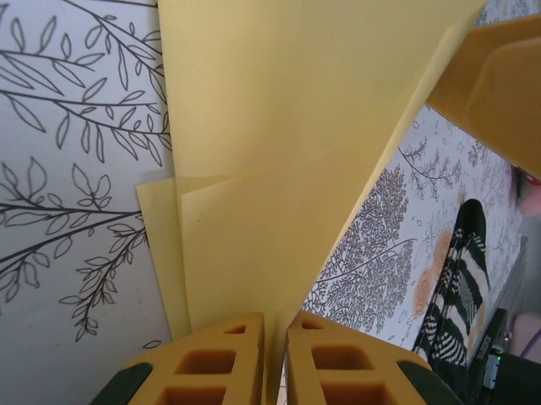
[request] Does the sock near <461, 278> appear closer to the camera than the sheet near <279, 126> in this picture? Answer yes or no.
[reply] No.
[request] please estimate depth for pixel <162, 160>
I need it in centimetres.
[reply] Around 7.9 cm.
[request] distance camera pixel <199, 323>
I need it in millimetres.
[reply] Around 88 mm.
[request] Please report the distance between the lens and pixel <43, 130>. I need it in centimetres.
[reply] Around 6.2 cm.
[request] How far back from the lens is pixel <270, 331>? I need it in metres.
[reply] Around 0.087 m.
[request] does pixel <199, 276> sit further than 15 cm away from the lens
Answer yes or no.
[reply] No.
